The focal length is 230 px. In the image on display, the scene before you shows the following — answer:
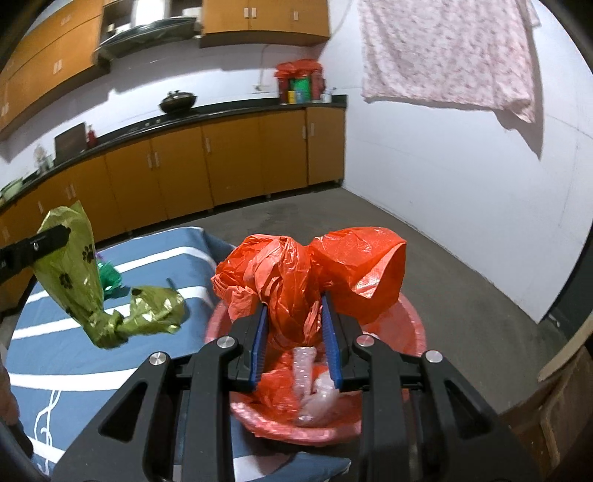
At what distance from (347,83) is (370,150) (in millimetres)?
629

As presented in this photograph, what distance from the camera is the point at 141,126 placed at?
1.335 meters

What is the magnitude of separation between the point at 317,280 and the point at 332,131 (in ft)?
6.303

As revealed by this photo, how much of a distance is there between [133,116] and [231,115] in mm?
1028

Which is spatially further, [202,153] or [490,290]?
[202,153]

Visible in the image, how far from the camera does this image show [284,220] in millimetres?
1592

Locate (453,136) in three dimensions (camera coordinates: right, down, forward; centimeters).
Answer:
(85.3, -56.6, 92.3)

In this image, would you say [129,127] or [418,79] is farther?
[129,127]

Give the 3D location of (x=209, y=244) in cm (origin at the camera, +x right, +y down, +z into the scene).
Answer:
(-22.8, 0.9, 57.5)

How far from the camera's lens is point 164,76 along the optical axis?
1.383 m

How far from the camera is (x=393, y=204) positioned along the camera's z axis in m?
1.550

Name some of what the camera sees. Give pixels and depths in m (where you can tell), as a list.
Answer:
- red basin (411, 326): 0.262 m
- mat (74, 363)
- orange bag (311, 274): 0.107 m
- yellow-green bag (85, 282)

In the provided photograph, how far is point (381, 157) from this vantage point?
1.524 meters

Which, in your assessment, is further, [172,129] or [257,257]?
[172,129]

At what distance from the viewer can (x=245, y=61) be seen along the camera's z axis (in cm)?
162.0

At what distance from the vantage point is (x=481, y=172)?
0.840 metres

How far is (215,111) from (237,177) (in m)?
0.763

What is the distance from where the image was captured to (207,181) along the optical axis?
156.3 centimetres
